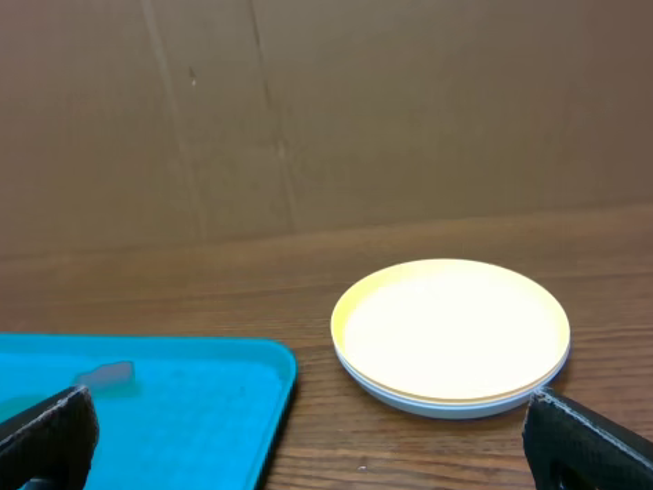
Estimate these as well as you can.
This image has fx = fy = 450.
Query: If I'm the end effector, what's the offset to the tray at pixel column 191, row 420 from my fingertips in centimeters?
Result: Left: 9.3 cm, down: 19.9 cm, forward: 19.0 cm.
